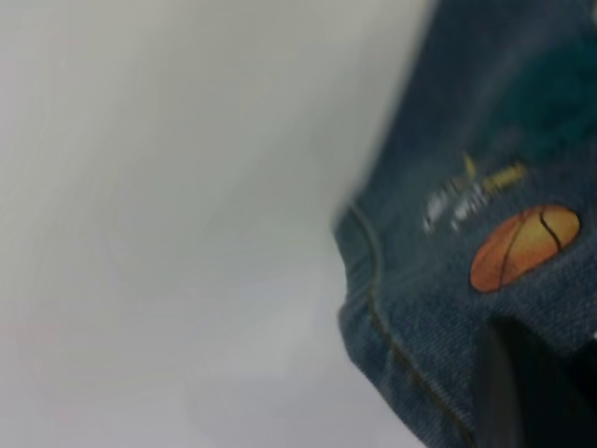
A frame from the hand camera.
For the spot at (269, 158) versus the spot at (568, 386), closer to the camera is the spot at (568, 386).
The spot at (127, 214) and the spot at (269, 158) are 3.1 in apart.
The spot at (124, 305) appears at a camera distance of 11.8 in.
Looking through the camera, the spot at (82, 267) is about 11.8 in away.
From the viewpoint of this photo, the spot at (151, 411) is 11.9 in away.
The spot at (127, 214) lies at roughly 11.3 in from the camera.
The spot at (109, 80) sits 10.7 in from the camera.
